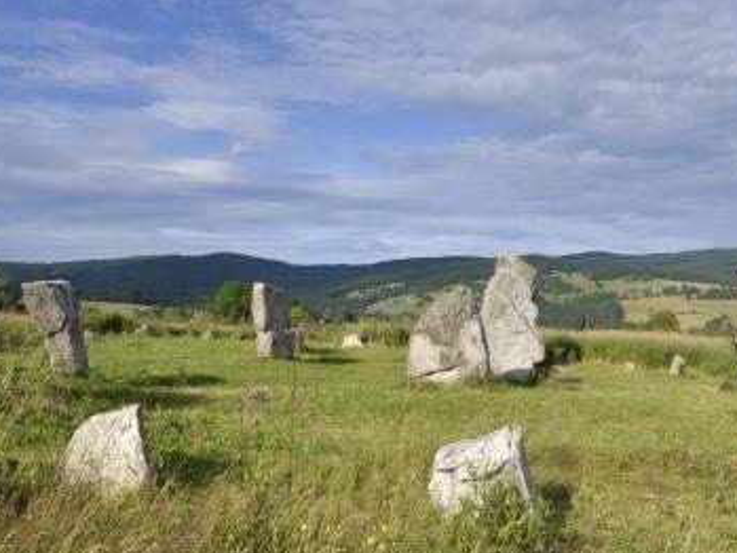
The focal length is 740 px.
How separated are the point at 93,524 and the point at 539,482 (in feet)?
21.8

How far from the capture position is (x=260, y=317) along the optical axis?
23.9m

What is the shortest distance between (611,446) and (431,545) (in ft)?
26.7

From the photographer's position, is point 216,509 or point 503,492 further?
point 503,492

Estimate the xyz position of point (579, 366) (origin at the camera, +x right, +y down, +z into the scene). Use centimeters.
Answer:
(701, 294, 2503)

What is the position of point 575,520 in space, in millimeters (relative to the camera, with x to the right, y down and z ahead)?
(2149, 2508, 7993)

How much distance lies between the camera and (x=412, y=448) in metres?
10.7

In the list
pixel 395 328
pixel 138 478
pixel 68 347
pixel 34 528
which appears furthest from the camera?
pixel 395 328

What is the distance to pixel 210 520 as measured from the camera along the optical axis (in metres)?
4.16

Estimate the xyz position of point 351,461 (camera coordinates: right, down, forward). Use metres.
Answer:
(-0.20, 2.26, 9.48)

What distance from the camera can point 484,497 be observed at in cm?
532

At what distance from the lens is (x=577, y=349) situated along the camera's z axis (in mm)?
26983

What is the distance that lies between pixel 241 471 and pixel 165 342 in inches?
776

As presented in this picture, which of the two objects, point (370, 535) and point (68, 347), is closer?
point (370, 535)

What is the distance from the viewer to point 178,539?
13.1ft

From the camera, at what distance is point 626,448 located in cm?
1171

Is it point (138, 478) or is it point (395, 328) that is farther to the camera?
point (395, 328)

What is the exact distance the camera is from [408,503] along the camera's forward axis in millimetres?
6194

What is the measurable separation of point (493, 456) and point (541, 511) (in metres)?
1.99

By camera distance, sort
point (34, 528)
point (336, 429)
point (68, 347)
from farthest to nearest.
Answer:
1. point (68, 347)
2. point (336, 429)
3. point (34, 528)

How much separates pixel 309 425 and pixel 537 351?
10110 mm

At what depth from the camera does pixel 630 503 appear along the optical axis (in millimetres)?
8838

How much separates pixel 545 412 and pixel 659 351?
11.1m
